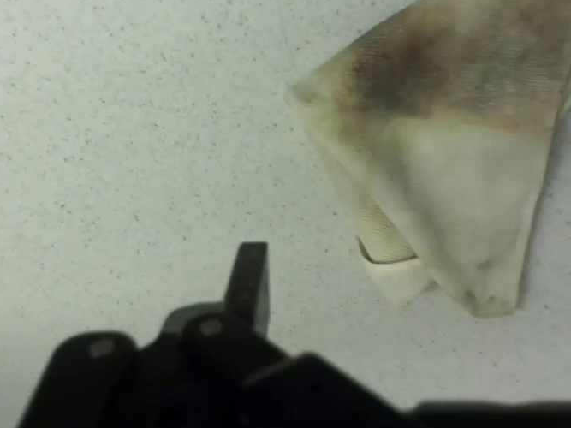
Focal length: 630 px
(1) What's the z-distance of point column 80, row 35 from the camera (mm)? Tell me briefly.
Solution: Roughly 347 mm from the viewpoint.
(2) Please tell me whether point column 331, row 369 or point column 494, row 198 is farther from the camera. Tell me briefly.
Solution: Point column 494, row 198.
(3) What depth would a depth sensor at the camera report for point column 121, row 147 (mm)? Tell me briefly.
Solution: The depth is 383 mm.
